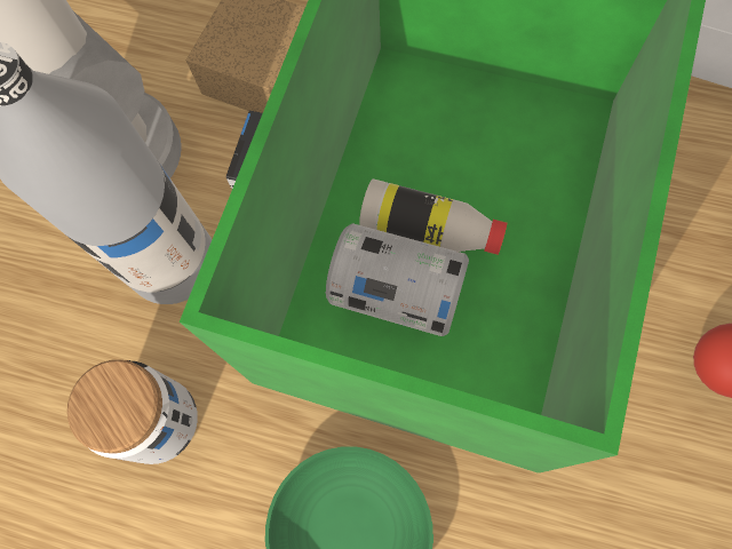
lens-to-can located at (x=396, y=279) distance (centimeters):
56
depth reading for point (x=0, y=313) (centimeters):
65
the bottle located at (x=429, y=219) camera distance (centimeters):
61
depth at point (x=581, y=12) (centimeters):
59
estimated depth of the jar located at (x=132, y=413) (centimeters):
51
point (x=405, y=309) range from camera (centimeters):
57
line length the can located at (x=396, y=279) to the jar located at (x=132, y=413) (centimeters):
23
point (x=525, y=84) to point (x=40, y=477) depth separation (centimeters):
10
